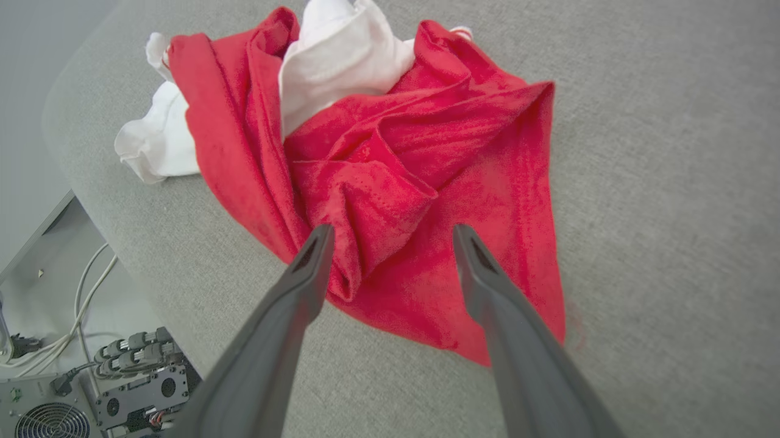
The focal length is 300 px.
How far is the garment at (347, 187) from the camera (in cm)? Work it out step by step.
Real span: about 15.9 cm
Edges: (214, 194), (547, 178)
Apparent span = sqrt((547 - 214)^2 + (194 - 178)^2) = 333 px
Distance from the camera = focal length * real span / apparent span = 300 * 15.9 / 333 = 14.3 cm
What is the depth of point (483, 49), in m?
0.20
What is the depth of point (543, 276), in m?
0.14
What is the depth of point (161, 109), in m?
0.22
